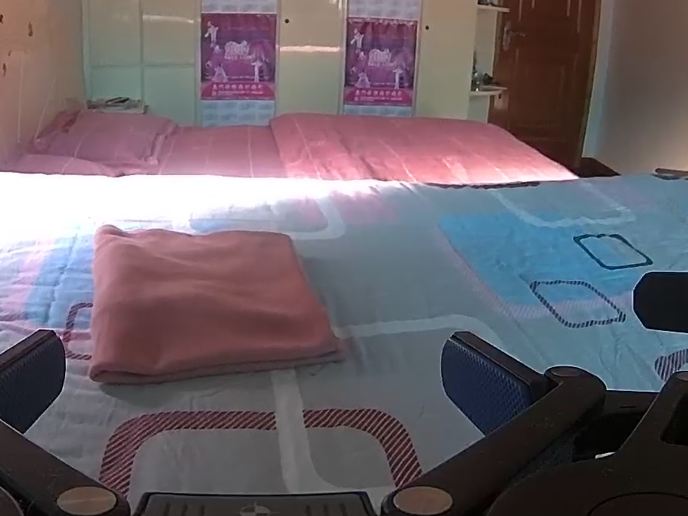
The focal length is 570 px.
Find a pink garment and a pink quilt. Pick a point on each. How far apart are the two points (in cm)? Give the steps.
Pink garment: at (206, 304), depth: about 56.9 cm
Pink quilt: at (379, 147), depth: about 203.6 cm
Difference in the image plane: about 56.5 cm
Depth difference = 203.6 - 56.9 = 146.7 cm
Distance = sqrt(difference in the image plane^2 + depth difference^2) = sqrt(56.5^2 + 146.7^2) = 157.2 cm
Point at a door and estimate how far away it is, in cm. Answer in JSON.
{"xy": [548, 4], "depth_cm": 349.2}
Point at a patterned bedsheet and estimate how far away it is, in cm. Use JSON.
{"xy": [409, 273], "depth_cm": 70.5}
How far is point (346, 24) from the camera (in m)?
2.976
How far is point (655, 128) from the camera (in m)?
3.133
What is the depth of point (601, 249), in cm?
76.4
